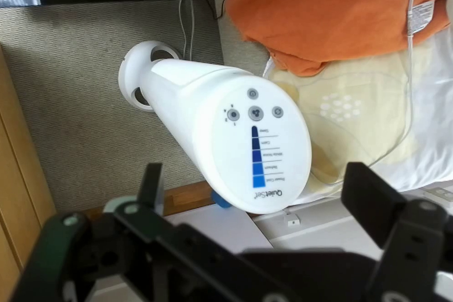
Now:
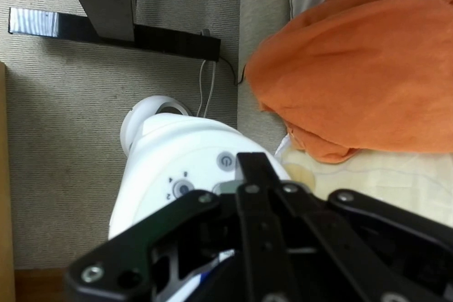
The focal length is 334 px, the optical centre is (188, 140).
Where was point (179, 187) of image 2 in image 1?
[231, 113]
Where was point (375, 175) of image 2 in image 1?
[343, 78]
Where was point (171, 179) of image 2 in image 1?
[225, 110]
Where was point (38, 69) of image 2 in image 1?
[28, 38]
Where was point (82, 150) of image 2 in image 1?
[89, 105]
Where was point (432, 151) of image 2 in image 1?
[383, 52]
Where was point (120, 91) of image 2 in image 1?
[110, 44]
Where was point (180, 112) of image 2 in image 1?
[169, 53]
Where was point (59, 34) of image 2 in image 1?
[42, 1]
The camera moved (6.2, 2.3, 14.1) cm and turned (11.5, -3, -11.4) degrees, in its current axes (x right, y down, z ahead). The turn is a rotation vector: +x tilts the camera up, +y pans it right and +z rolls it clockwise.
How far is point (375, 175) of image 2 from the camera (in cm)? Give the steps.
Same point in image 1: (343, 78)
Lens distortion: small
Corrected for the turn = (343, 78) rotated by (-11.5, 3, 11.4) degrees = (366, 179)
Disparity in x = 366 − 375 = -9 px, too small to triangulate
Depth by eye ≈ 51.2 cm
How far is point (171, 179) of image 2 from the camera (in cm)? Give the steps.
Same point in image 1: (225, 110)
Lens distortion: small
Corrected for the turn = (225, 110) rotated by (-11.5, 3, 11.4) degrees = (242, 187)
Disparity in x = 242 − 171 = 71 px
Pixels from centre = 242 − 188 = 54 px
Depth = (focal length × move right − pixels from centre × move ahead) ÷ disparity = (334 × 6.2 − 54 × 14.1) ÷ 71 = (2070.8 − 761.4) ÷ 71 = 1309.4 ÷ 71 = 18.4 cm
